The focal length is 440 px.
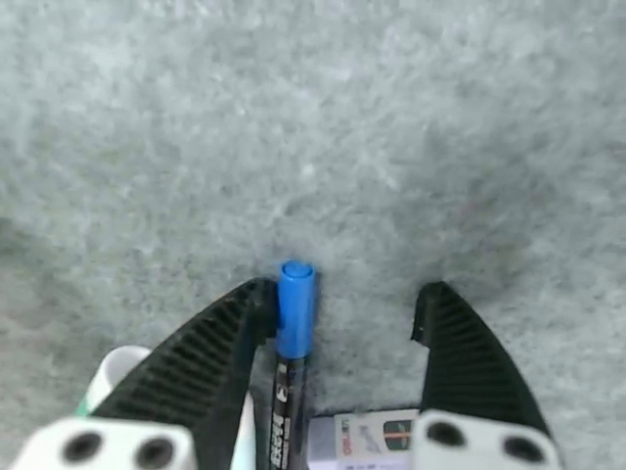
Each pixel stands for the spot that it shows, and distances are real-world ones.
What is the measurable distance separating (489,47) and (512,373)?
62 mm

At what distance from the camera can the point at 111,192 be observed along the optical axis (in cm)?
9.9

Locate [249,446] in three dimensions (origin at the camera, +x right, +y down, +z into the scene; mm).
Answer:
(-17, 63, 130)

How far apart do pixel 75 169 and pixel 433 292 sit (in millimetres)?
85

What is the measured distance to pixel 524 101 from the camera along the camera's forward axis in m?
0.085

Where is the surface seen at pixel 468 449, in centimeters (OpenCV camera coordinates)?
(2.5, 3.4, 7.0)

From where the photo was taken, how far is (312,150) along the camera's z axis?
0.300ft

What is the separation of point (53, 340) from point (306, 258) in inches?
2.96

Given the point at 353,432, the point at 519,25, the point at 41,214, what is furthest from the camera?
the point at 353,432

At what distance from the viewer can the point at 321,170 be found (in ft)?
0.307

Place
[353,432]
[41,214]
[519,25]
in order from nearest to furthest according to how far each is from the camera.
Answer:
[519,25] < [41,214] < [353,432]

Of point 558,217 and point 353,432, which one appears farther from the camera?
point 353,432

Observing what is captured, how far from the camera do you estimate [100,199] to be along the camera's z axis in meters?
0.099

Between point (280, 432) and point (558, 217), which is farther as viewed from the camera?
point (280, 432)

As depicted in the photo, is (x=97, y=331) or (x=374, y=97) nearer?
(x=374, y=97)

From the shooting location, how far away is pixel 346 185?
0.095 metres

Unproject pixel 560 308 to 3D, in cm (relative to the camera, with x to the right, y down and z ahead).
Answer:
(6.1, 1.9, 10.9)

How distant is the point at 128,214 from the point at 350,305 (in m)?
0.057

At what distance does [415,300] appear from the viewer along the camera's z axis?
11.0cm

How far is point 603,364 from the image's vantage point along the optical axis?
0.118 metres

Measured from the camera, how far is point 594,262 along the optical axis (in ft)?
0.334

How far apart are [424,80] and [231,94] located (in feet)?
0.122

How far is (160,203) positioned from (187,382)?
39 millimetres
